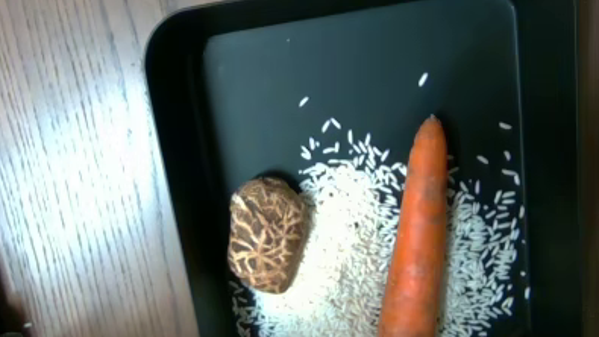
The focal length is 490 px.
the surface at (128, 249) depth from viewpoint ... 29.0 centimetres
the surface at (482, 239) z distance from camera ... 26.8 centimetres
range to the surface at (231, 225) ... 25.9 centimetres
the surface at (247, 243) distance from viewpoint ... 25.4 centimetres
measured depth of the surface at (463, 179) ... 26.1 centimetres
